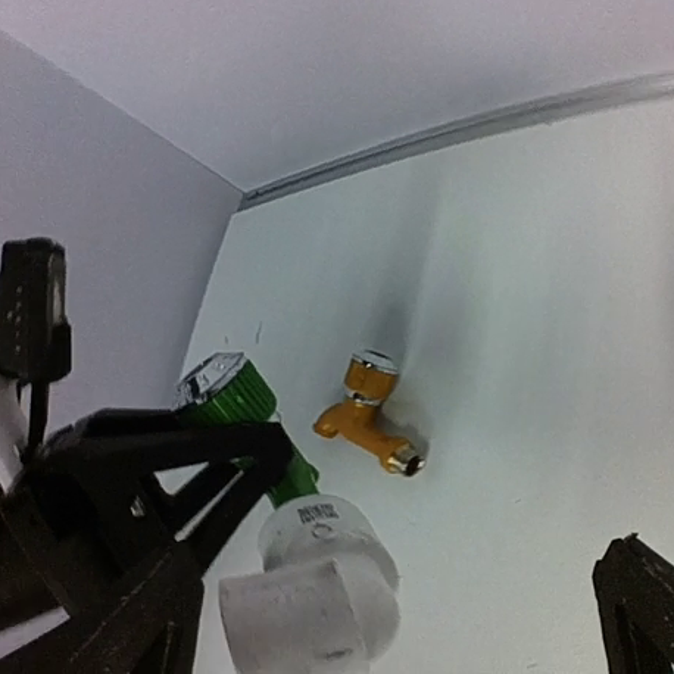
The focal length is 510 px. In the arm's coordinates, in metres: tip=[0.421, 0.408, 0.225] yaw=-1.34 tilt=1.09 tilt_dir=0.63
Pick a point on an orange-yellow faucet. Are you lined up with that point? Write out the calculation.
Orange-yellow faucet: pixel (371, 375)
Where the gripper would land if lowered vertically: (636, 551)
Error right in the picture ~ -0.168 m
Error up in the picture ~ 0.143 m
Picture right, in the arm's axes = (cos(yaw), sin(yaw)) = (cos(-1.34), sin(-1.34)) = (0.229, -0.973)
Picture up, in the arm's axes = (-sin(yaw), cos(yaw)) = (0.973, 0.229)
Move = error right * picture right + error up * picture up = -0.168 * (0.229, -0.973) + 0.143 * (0.973, 0.229) = (0.101, 0.196) m
New position = tip + move = (0.421, 0.408) + (0.101, 0.196) = (0.522, 0.604) m
Distance to move = sqrt(0.101**2 + 0.196**2) = 0.220 m
Lined up (within 0.02 m)? 0.220 >= 0.02, so no
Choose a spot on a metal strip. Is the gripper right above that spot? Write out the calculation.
Metal strip: pixel (545, 111)
Where the gripper would land if lowered vertically: (636, 551)
Error right in the picture ~ 0.000 m
Error up in the picture ~ 0.372 m
Picture right, in the arm's axes = (cos(yaw), sin(yaw)) = (cos(-1.34), sin(-1.34)) = (0.229, -0.973)
Picture up, in the arm's axes = (-sin(yaw), cos(yaw)) = (0.973, 0.229)
Move = error right * picture right + error up * picture up = 0.000 * (0.229, -0.973) + 0.372 * (0.973, 0.229) = (0.362, 0.085) m
New position = tip + move = (0.421, 0.408) + (0.362, 0.085) = (0.783, 0.493) m
Distance to move = sqrt(0.362**2 + 0.085**2) = 0.372 m
Lined up (within 0.02 m)? 0.372 >= 0.02, so no
